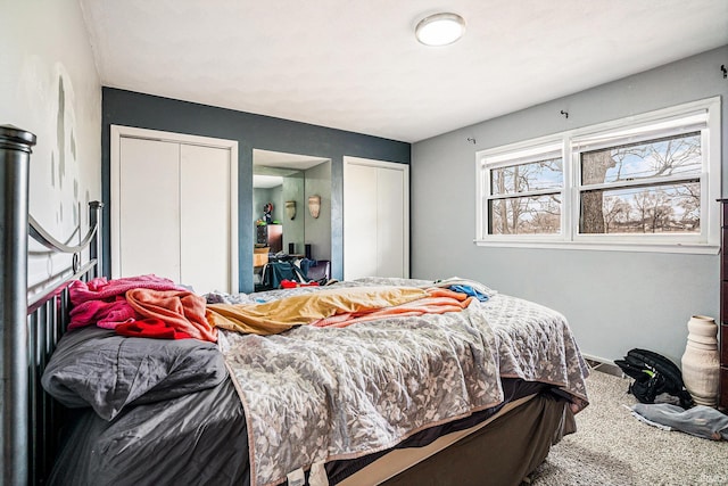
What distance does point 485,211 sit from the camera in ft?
13.7

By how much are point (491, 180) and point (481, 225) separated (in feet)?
1.80

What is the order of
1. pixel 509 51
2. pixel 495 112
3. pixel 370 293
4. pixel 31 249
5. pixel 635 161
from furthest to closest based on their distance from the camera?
pixel 495 112, pixel 635 161, pixel 509 51, pixel 370 293, pixel 31 249

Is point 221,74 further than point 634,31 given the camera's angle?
Yes

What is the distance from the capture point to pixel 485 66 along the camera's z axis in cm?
275

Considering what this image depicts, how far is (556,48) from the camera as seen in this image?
248 cm

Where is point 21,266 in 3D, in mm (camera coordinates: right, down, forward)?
(-607, 42, 620)

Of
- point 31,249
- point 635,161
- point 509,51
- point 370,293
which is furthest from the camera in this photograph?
point 635,161

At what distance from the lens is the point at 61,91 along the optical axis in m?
1.54

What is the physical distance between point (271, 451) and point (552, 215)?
357 centimetres

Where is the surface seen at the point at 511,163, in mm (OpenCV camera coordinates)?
(1654, -894, 3930)

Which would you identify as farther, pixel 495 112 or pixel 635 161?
pixel 495 112

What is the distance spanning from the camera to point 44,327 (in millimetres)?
1034

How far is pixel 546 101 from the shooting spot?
349 cm

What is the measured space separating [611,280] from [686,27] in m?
1.92

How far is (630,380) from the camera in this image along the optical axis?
2848 mm

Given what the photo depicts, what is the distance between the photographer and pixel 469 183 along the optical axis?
4262 mm

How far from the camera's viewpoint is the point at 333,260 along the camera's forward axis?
445 cm

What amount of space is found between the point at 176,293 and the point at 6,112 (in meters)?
0.80

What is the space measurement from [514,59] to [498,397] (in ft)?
7.93

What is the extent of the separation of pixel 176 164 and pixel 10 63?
2633mm

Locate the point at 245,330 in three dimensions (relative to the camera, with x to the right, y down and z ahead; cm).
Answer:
(-53, 39, 156)
